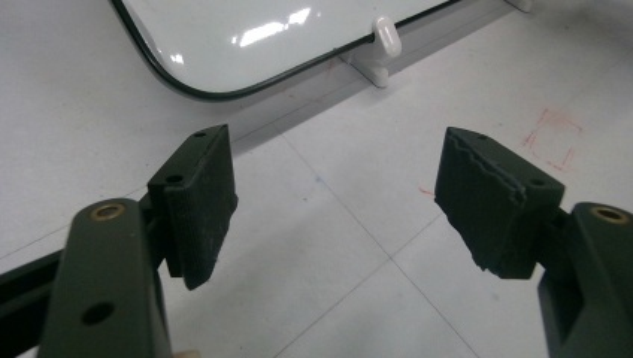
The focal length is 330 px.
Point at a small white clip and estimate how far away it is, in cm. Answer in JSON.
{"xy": [370, 57], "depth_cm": 18.7}
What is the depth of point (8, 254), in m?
0.126
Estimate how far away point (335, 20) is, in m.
0.163
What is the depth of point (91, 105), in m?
0.168
